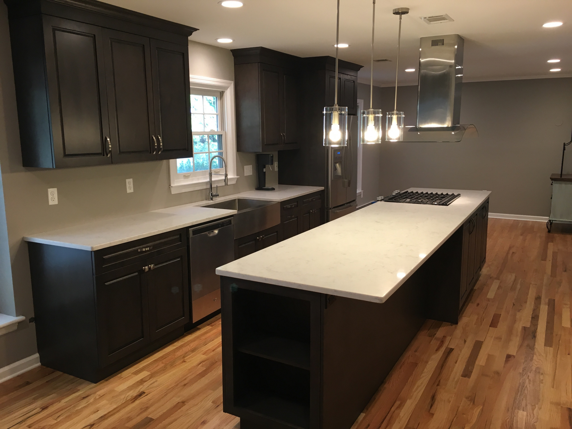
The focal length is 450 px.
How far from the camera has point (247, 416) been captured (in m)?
2.22

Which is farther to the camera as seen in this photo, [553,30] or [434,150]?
[434,150]

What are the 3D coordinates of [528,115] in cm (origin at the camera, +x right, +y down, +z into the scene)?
(416, -169, 775)

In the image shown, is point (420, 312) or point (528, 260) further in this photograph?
point (528, 260)

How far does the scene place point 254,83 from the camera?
482 cm

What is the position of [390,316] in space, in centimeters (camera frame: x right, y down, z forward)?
(66, 65, 287)

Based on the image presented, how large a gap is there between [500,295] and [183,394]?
10.5 feet

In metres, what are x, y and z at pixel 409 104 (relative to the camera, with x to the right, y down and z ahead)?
(2.39, -2.13, 8.76)

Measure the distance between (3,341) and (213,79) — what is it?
2924mm

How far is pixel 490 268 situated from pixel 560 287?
816 millimetres

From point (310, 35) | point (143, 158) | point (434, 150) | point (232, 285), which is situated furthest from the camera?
point (434, 150)

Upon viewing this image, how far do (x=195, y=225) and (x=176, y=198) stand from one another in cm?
84

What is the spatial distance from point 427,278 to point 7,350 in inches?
122

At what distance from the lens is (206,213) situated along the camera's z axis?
3783 mm

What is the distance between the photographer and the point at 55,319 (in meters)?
2.94

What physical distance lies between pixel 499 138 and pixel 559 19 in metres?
4.80

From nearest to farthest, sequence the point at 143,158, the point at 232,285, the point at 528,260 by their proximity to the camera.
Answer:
the point at 232,285
the point at 143,158
the point at 528,260

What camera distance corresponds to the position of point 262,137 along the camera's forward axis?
4938 millimetres

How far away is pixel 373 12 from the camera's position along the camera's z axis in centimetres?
304

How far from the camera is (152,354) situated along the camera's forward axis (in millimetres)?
3232

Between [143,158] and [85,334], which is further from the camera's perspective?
[143,158]

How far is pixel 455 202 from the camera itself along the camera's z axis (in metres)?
4.38

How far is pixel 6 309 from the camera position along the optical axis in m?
2.95
